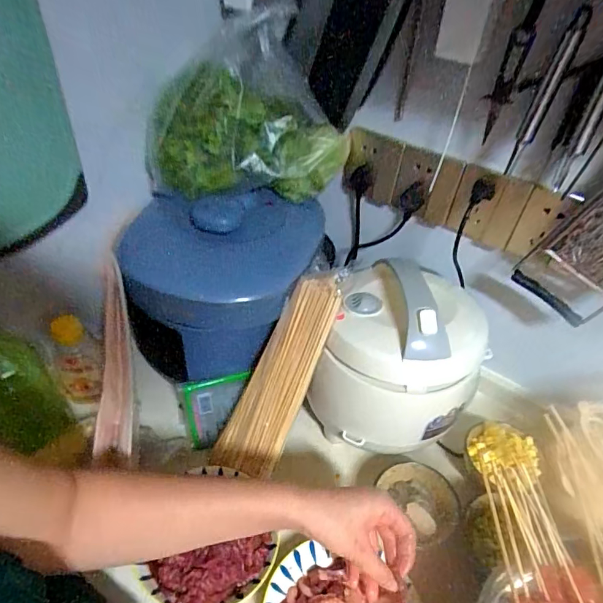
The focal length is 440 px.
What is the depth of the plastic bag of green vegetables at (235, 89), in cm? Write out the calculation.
Edge pixels: (146, 143), (350, 143)
Actual size ~ 29.8 cm
Apparent size = 350 - 146 = 204 px
Depth = focal length * actual size / apparent size = 440 * 29.8 / 204 = 64.3 cm
